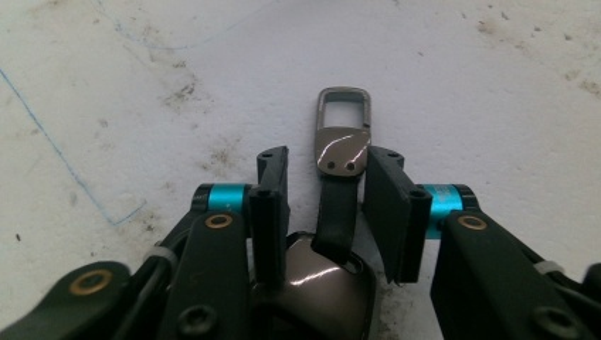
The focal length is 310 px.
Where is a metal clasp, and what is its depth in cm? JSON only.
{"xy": [340, 140], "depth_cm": 10.5}
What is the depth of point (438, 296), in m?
0.073
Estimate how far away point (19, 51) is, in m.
0.146
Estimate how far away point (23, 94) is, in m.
0.134
